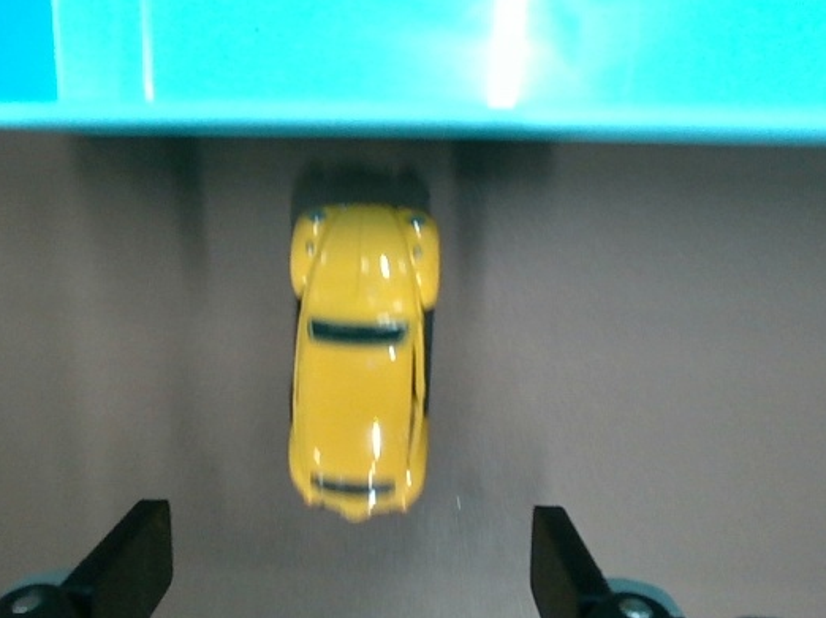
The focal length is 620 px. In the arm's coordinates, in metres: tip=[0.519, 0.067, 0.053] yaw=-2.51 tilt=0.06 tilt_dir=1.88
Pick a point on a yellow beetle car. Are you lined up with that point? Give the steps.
Yellow beetle car: at (363, 258)
Spot straight below the gripper: (359, 495)
Offset right in the image ~ 0.003 m
Offset up in the image ~ 0.073 m
Image right, in the arm's axes = (cos(yaw), sin(yaw)) = (cos(-2.51), sin(-2.51)) = (-0.807, -0.590)
Image up, in the arm's axes = (-sin(yaw), cos(yaw)) = (0.590, -0.807)
Move = offset right * image right + offset up * image up = 0.003 * (-0.807, -0.590) + 0.073 * (0.590, -0.807) = (0.041, -0.061) m
Target = tip + move = (0.519, 0.067) + (0.041, -0.061) = (0.560, 0.006) m
Distance to move = sqrt(0.041**2 + (-0.061)**2) = 0.073 m
Lined up (within 0.02 m)? 0.073 >= 0.02, so no
